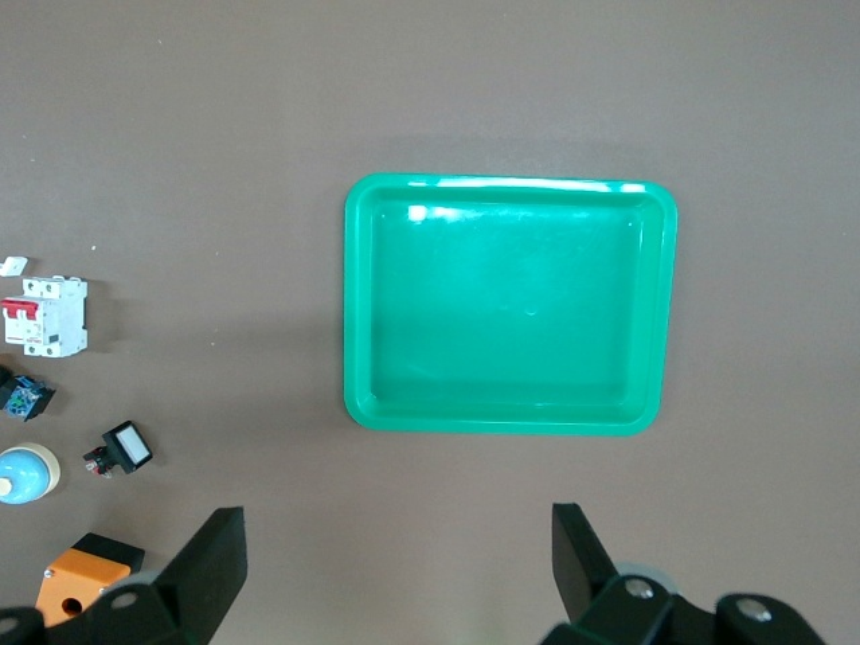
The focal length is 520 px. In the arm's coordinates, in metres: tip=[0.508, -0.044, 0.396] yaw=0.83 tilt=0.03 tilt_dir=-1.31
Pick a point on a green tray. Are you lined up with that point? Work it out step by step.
Green tray: pixel (504, 425)
Going straight down, the gripper lands at: (425, 327)
Gap right in the picture ≈ 0.081 m
Gap up in the picture ≈ -0.101 m
Picture right, in the arm's axes = (cos(yaw), sin(yaw)) = (cos(0.83), sin(0.83)) = (0.675, 0.738)
Picture up, in the arm's axes = (-sin(yaw), cos(yaw)) = (-0.738, 0.675)
Move = gap right × picture right + gap up × picture up = 0.081 × (0.675, 0.738) + (-0.101) × (-0.738, 0.675) = (0.129, -0.008) m
Target = tip + move = (0.508, -0.044) + (0.129, -0.008) = (0.637, -0.052) m
Distance to move = √(0.129² + (-0.008)²) = 0.129 m
Lined up (within 0.02 m)? 0.129 ≥ 0.02, so no
